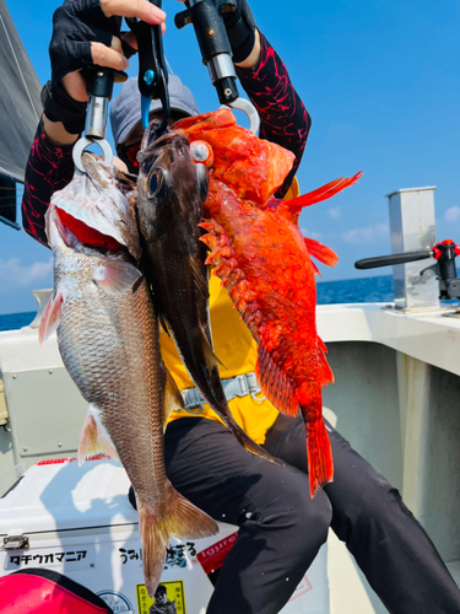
1. How long is the dark fish at (x=182, y=260) at its longest point? (Unit: mm) Number only.
351
2. Roughly how long would you say the red scorpionfish is? (Unit: mm) Number only.
400
3. Please tell me whether the patterned sleeve at (x=277, y=106) or the dark fish at (x=182, y=260) is farther from the camera.
patterned sleeve
4. the red scorpionfish how wide
(Unit: mm) Number only.
118
5. What's the camera depth reading for the red scorpionfish? (Unit: mm) Number only.
548
